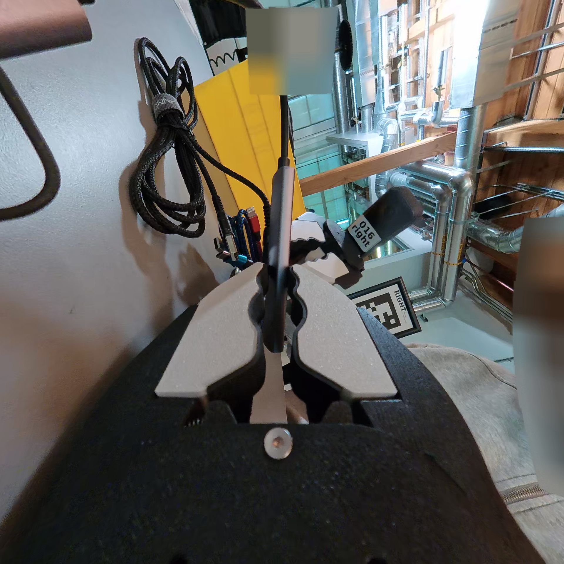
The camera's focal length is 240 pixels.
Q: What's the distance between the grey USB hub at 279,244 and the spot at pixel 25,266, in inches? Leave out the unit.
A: 3.8
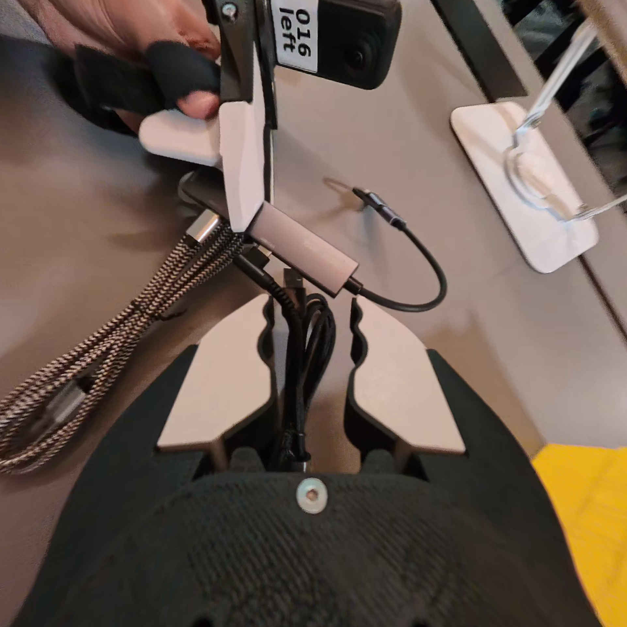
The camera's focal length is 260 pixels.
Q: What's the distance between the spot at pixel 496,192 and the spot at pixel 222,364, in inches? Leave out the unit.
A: 14.4
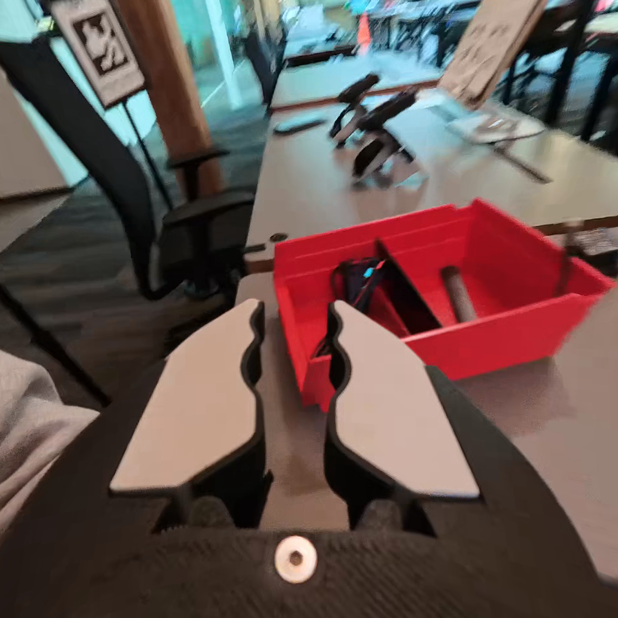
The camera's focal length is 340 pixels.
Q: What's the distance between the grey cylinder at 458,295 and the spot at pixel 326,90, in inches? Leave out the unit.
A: 60.8
